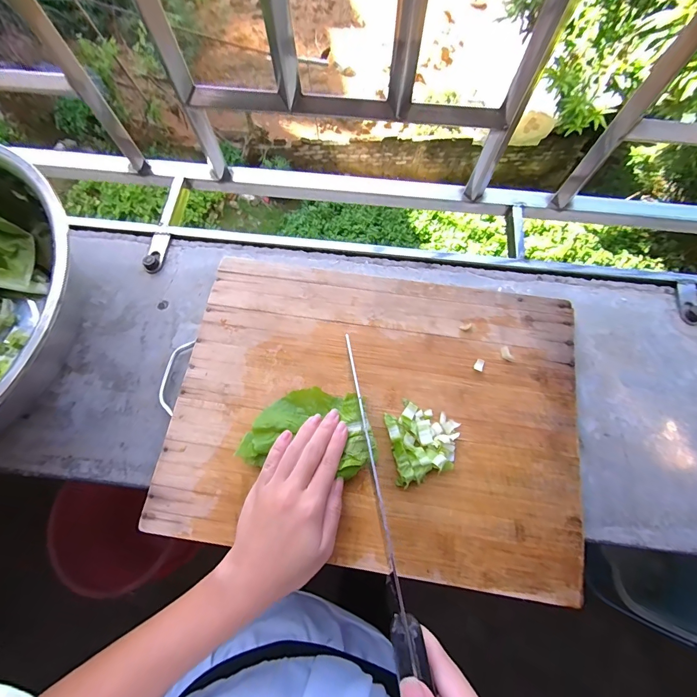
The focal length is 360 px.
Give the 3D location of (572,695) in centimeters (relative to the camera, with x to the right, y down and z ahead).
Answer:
(72.7, 112.5, 117.5)

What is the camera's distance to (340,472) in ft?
1.015

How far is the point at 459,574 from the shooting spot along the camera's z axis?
300 mm

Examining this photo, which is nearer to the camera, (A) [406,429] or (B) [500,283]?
(A) [406,429]

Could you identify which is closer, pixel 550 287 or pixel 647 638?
pixel 550 287

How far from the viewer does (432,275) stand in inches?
16.23

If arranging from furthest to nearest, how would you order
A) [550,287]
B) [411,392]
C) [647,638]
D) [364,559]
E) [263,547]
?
[647,638] → [550,287] → [411,392] → [364,559] → [263,547]

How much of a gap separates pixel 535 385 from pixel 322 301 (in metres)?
0.227

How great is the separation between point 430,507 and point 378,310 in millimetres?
192

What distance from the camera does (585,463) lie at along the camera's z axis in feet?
1.138

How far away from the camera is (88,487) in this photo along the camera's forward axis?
831mm

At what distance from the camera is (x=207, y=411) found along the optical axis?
34.5 cm

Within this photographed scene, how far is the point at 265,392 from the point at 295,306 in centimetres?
9.4

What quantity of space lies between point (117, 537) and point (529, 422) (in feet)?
2.843

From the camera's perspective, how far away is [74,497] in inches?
32.19

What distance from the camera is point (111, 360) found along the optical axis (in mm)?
380

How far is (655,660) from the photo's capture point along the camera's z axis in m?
1.027

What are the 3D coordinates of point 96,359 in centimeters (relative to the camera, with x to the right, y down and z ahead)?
(-26.5, 1.2, 38.2)

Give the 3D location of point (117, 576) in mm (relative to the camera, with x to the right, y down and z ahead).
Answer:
(-473, 468, 744)

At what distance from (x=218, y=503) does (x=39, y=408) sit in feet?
0.705

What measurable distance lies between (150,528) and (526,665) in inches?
63.65

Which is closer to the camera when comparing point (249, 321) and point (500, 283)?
point (249, 321)

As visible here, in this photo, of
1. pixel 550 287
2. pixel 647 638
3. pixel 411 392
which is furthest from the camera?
pixel 647 638
